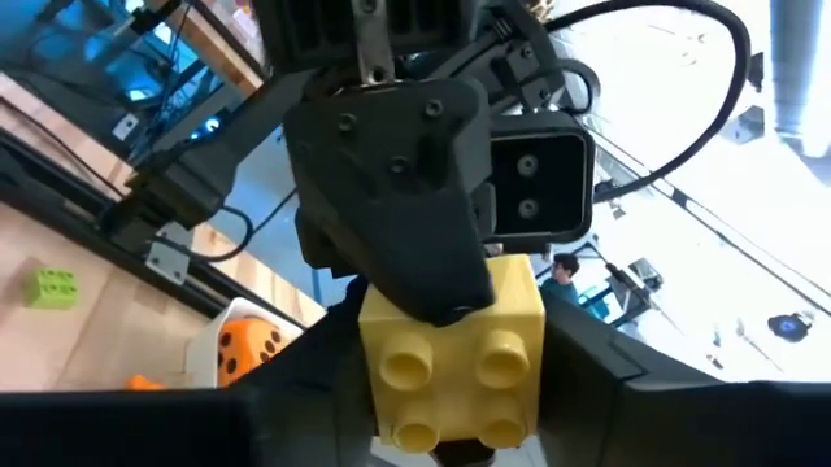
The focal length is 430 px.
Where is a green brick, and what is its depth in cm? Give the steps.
Pixel: (49, 286)
Opposite edges: (51, 269), (51, 308)
Size in the image = 308 - 269 = 39 px
Physical size ≈ 3.6 cm
Distance = focal length * physical size / size in the image = 430 * 3.6 / 39 = 39.7 cm
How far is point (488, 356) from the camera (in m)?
0.075
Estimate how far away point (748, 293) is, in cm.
337.3
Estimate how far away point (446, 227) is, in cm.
8.8
